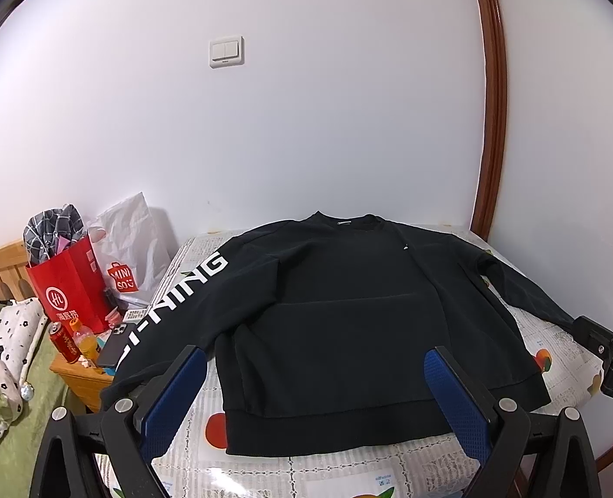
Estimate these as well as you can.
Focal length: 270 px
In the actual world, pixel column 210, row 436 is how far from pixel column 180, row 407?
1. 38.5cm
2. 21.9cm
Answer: 2
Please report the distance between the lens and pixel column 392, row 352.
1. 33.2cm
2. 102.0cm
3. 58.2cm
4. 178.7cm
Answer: 1
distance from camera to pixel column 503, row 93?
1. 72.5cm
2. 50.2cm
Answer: 2
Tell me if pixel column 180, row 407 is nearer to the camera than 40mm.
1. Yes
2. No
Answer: 2
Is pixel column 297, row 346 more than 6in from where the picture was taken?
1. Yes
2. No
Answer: 1
